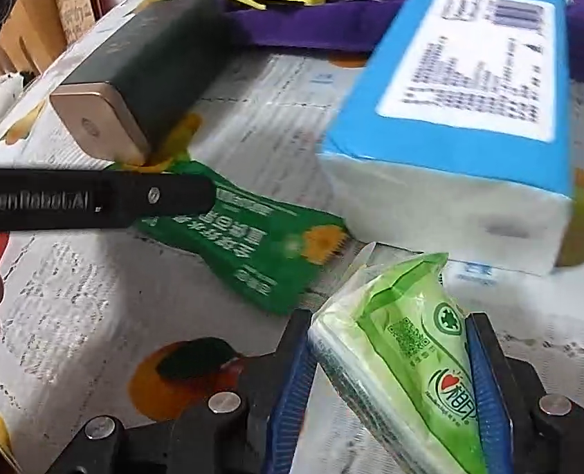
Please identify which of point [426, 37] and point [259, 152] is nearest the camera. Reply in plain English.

Pretty sure it's point [426, 37].

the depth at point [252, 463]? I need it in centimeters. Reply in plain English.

7 cm or so.

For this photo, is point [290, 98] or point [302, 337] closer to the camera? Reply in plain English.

Pretty sure it's point [302, 337].

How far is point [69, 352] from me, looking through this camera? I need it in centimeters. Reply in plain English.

About 20 cm from the camera.

